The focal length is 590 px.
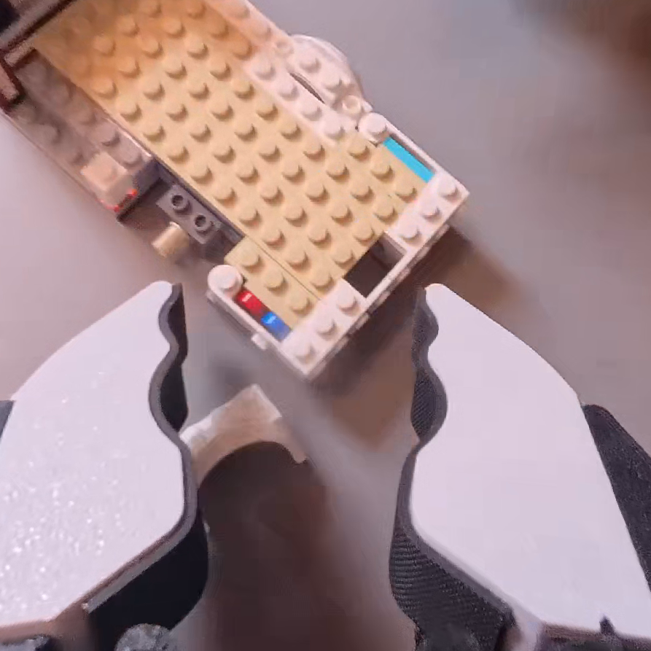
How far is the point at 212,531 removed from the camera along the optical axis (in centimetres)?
14.8

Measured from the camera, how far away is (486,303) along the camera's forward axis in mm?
170

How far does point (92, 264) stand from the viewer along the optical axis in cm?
15.7

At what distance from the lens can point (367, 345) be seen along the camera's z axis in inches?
6.42

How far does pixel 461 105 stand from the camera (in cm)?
18.1

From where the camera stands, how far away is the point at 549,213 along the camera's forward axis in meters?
0.18

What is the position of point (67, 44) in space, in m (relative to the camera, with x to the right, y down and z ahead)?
(-0.065, -0.071, 0.146)

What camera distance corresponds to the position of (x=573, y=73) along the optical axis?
7.43 inches

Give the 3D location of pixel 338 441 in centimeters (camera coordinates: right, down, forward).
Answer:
(0.3, 3.1, 15.7)

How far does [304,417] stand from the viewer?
15.7cm

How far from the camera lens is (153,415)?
88 mm
